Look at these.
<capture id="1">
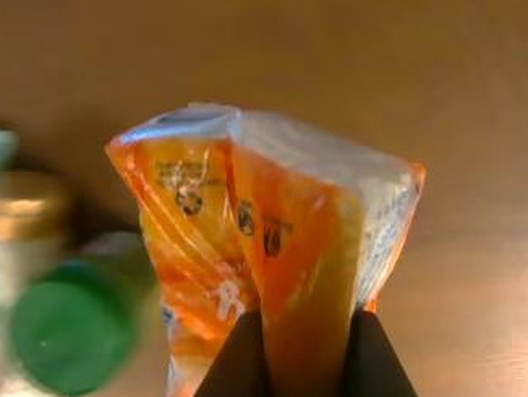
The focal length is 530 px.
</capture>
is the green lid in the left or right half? left
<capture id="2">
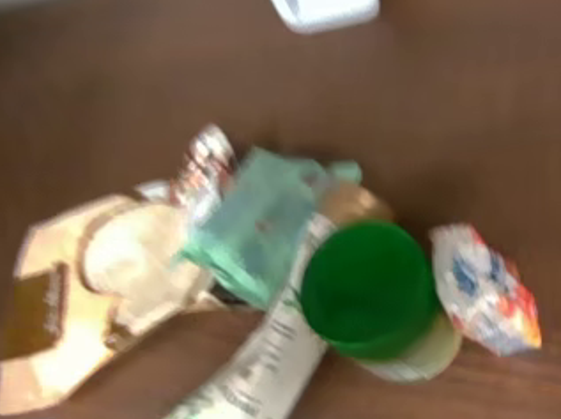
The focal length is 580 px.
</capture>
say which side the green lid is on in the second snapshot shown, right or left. right
